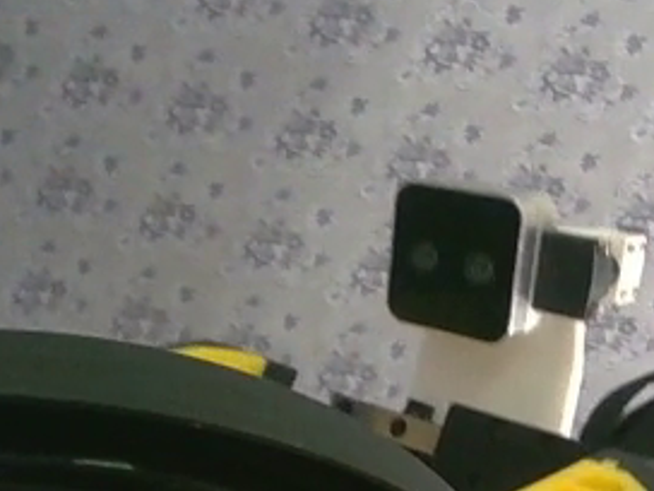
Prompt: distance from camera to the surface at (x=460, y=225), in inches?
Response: Somewhere near 10.2 inches.

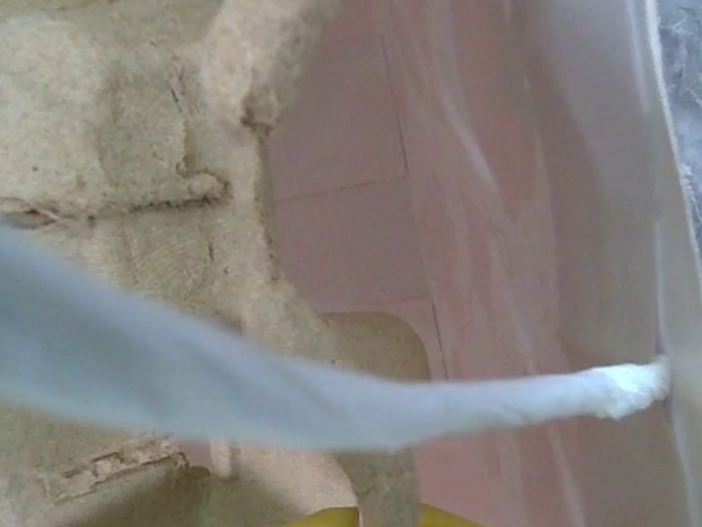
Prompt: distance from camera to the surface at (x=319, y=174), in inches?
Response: Somewhere near 11.0 inches.

